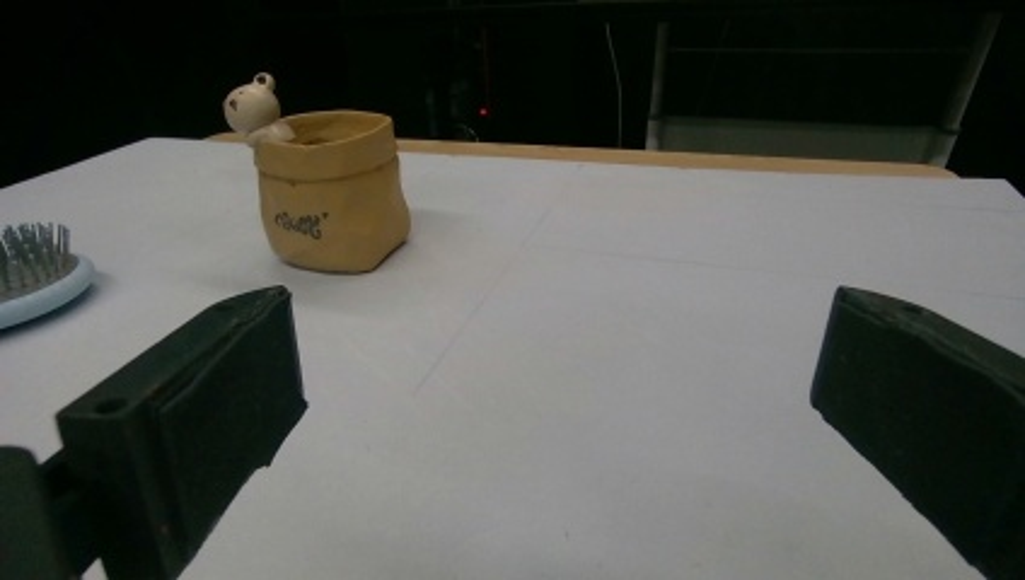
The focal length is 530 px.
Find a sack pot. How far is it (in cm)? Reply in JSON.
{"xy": [329, 196], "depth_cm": 27.6}
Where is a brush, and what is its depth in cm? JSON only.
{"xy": [35, 276], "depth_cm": 28.1}
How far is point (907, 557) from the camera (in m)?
0.147
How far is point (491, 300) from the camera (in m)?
0.270
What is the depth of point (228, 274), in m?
0.313
